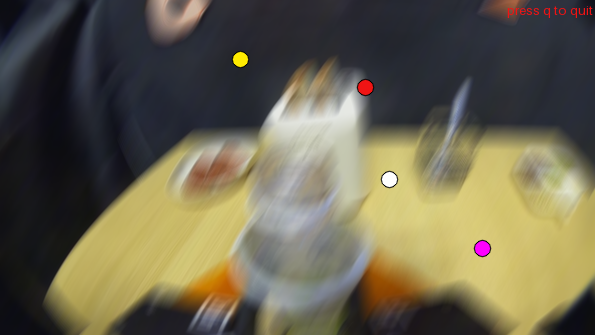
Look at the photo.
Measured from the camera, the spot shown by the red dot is 18.1 in away.
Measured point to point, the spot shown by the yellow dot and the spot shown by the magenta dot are 26.0 in apart.
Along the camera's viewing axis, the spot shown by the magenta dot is 8.0 in out.
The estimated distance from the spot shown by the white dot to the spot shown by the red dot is 9.5 in.
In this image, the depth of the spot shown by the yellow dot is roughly 20.2 in.
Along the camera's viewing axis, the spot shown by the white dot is 14.9 in out.
